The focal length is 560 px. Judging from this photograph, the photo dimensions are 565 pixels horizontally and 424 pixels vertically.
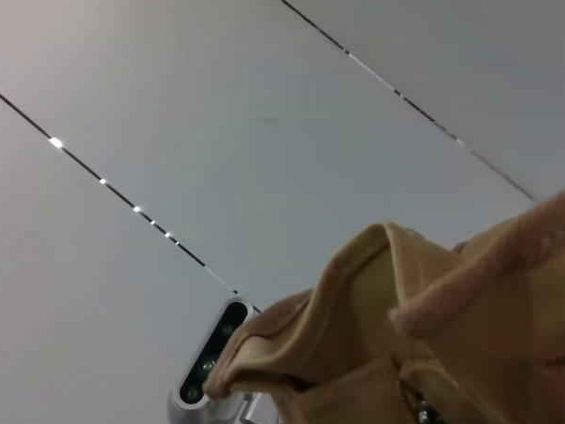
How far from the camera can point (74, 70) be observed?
0.874 metres

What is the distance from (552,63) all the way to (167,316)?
627 mm

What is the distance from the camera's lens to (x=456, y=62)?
2.750 ft

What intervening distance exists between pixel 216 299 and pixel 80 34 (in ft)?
1.521

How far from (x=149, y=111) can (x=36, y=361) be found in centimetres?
38.9

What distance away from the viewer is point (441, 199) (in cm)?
88.9

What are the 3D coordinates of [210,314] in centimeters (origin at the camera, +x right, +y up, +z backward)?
(-10.3, -14.5, -80.8)

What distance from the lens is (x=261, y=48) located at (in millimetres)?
913

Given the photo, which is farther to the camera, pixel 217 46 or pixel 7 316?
pixel 217 46

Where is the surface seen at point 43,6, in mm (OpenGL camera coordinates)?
(-372, 321, -891)

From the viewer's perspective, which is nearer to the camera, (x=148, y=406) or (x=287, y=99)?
(x=148, y=406)

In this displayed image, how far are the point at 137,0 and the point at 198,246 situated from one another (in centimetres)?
41.0

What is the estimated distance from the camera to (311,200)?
866 millimetres

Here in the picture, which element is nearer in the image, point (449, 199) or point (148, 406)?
point (148, 406)

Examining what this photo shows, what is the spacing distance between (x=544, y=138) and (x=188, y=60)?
557 millimetres

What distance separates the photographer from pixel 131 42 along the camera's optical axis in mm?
893

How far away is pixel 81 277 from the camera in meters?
0.802

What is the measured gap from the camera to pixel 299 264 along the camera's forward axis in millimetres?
842

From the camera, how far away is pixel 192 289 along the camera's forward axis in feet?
2.677

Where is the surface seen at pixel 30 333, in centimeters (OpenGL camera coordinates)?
(-34.1, -16.5, -77.6)

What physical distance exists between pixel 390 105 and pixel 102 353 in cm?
57.2
